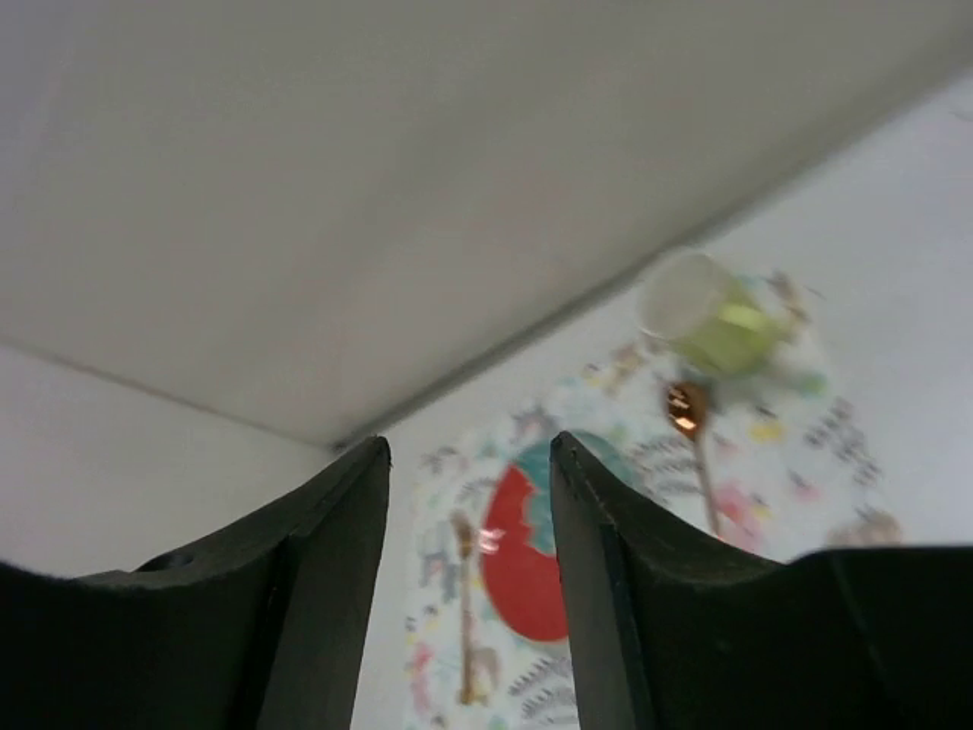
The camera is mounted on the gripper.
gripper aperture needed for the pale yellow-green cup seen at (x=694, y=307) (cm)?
Looks like 7.1 centimetres.
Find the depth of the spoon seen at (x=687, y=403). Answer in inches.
Its depth is about 21.7 inches.
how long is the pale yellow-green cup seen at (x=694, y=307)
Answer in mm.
It comes to about 125 millimetres.
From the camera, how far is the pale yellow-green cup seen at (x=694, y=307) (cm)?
The camera is 47.3 centimetres from the pale yellow-green cup seen at (x=694, y=307).
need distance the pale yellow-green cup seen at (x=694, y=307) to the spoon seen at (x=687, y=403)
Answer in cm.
Just about 11.4 centimetres.
